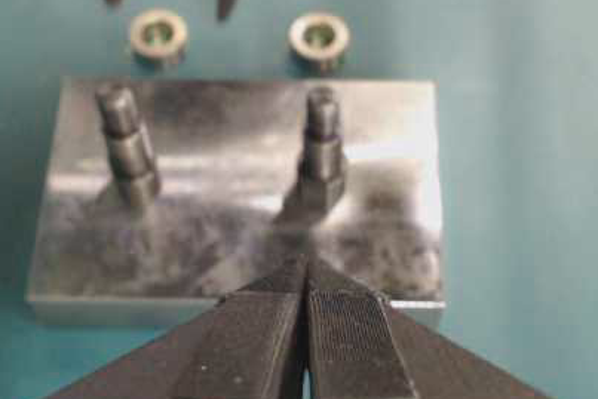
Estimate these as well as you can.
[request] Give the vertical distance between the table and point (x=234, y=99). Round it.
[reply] Its height is 1 in.
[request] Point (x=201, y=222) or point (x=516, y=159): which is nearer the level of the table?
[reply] Point (x=516, y=159) is lower.
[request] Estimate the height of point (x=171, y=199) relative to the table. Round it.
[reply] It's 1 in up.
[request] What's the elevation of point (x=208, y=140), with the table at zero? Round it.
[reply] Its height is 1 in.
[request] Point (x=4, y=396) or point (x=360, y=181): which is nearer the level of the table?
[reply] It's point (x=4, y=396).
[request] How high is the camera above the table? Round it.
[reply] The camera is at 13 in.
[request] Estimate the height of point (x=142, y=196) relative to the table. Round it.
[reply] It's 1 in up.
